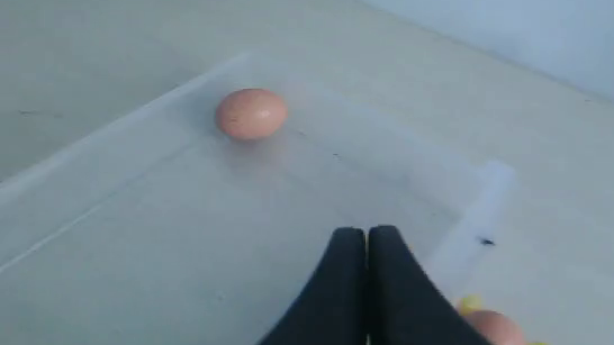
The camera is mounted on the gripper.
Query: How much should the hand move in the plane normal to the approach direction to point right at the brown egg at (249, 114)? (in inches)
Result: Left: 3.3 in, down: 3.1 in
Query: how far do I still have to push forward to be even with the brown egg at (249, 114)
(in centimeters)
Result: 30.6 cm
